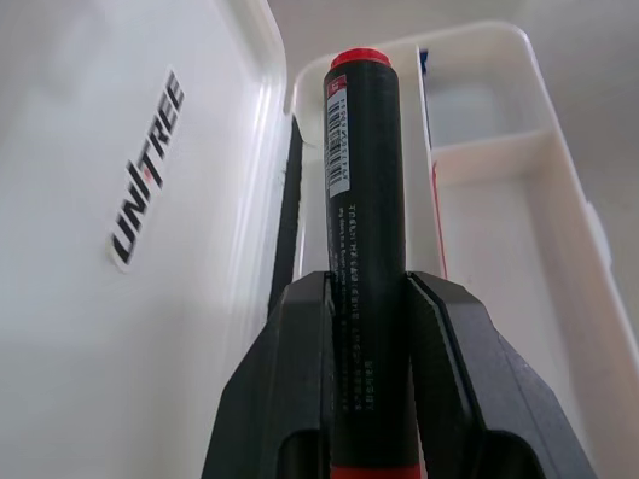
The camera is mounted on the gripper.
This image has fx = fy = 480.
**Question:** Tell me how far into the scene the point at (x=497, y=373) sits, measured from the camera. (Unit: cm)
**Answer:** Around 6.2 centimeters.

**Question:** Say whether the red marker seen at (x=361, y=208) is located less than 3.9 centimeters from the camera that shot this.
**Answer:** No

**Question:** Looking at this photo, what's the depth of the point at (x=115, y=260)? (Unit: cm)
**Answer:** Approximately 8.6 centimeters.

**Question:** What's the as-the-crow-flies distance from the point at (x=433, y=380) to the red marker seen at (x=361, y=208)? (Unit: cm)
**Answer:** 3.8 centimeters

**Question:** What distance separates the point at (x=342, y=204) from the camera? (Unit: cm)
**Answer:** I'd estimate 9.9 centimeters.

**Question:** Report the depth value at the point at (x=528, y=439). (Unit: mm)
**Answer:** It's 56 millimeters away.

